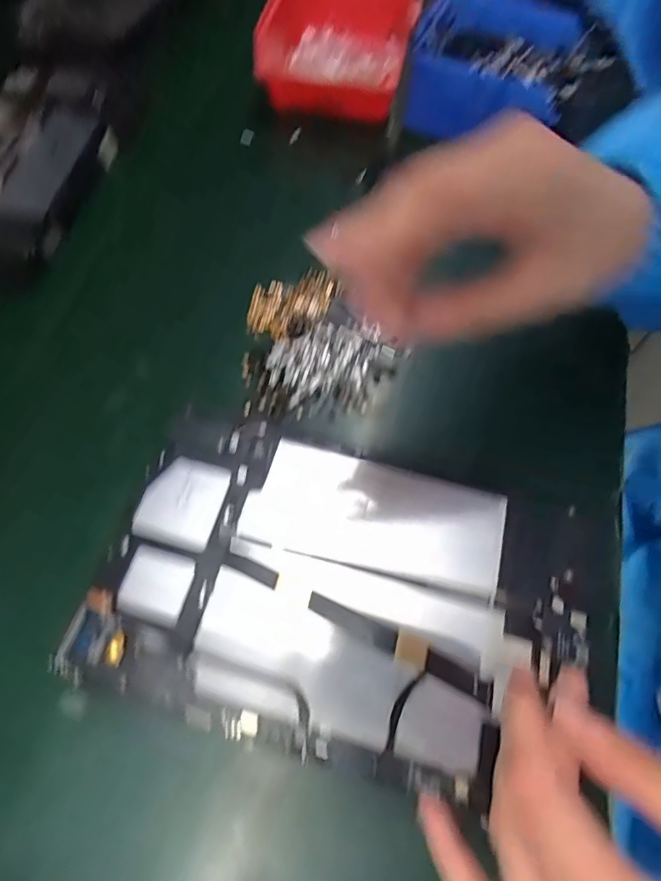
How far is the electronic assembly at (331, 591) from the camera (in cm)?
25.1
